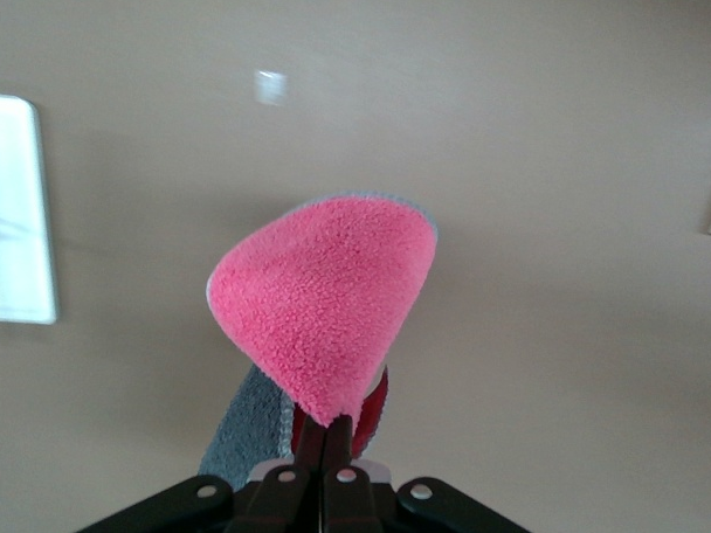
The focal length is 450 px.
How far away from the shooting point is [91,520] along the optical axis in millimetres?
597

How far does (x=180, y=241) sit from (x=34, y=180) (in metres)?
0.158

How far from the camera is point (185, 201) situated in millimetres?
484

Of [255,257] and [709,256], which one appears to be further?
[709,256]

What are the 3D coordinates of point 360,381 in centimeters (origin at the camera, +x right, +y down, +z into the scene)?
(0.2, 3.8, 15.1)

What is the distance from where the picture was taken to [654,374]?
555 mm

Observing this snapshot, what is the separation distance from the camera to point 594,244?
508 mm

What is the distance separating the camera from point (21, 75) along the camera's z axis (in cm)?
44.6

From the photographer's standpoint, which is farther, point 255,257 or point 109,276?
point 109,276

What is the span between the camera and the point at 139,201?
1.584ft

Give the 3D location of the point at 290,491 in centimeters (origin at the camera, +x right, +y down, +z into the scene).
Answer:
(-1.6, 5.5, 11.1)

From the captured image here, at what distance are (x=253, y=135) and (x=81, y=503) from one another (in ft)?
1.735

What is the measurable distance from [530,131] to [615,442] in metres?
0.416

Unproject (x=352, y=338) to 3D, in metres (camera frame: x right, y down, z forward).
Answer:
(-0.001, 0.025, 0.155)

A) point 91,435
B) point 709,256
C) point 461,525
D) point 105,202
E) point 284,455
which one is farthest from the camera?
point 91,435

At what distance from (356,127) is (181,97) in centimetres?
17.8

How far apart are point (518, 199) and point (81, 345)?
1.729ft

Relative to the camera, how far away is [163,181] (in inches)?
18.82

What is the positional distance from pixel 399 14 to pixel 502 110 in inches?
5.51

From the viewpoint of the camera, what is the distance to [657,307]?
0.530m

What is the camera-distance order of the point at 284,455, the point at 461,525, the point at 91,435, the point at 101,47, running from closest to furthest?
the point at 461,525
the point at 284,455
the point at 101,47
the point at 91,435

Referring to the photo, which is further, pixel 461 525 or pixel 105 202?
pixel 105 202

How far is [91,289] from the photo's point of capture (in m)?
0.508
